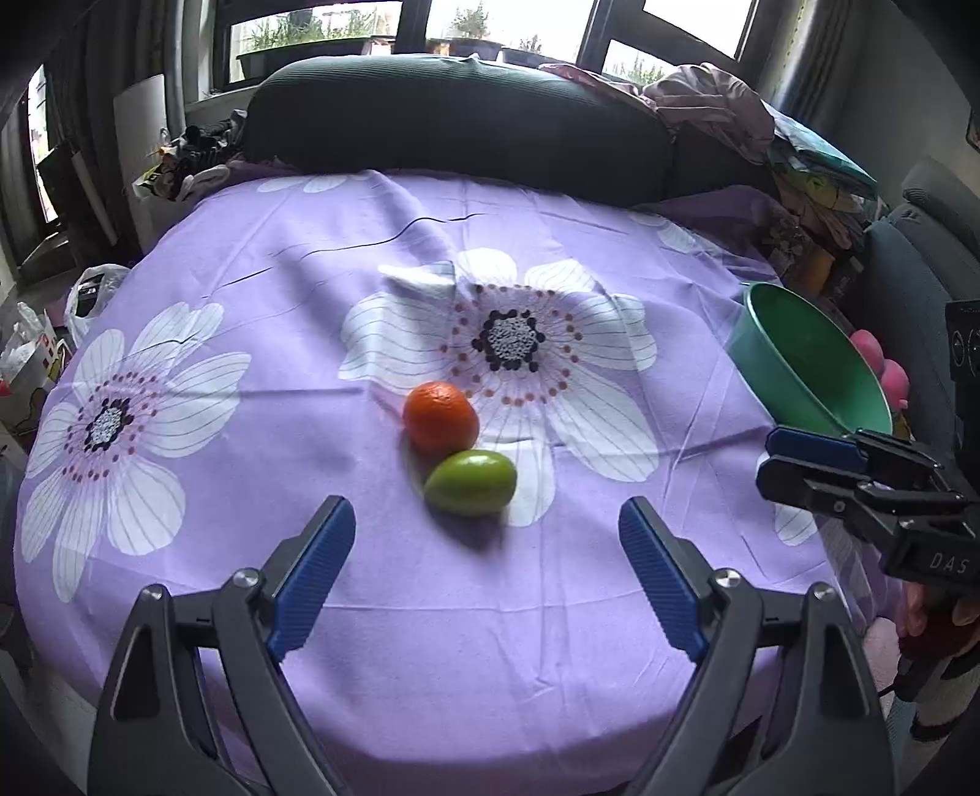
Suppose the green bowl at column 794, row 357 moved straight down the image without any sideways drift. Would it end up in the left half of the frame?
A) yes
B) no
B) no
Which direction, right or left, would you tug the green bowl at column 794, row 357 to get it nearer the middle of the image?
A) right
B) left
B) left
